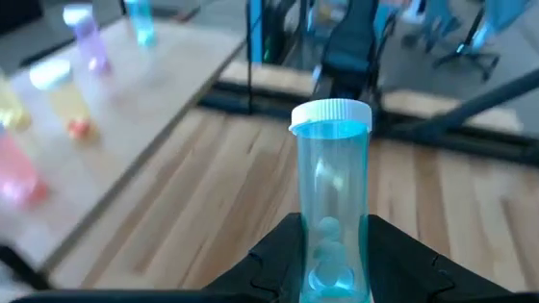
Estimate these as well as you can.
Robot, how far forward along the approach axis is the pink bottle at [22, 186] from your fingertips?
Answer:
The pink bottle at [22, 186] is 10.6 cm ahead.
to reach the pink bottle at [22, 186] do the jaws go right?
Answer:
no
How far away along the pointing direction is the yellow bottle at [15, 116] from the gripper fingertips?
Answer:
Close to 18.3 cm.
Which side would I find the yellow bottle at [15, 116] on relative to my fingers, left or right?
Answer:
Should be left.
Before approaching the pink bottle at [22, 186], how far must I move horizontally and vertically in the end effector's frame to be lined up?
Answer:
It's 21.4 cm to the left and 2.6 cm down in the gripper's frame.
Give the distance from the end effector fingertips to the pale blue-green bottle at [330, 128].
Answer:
Around 3.6 cm, I'd say.
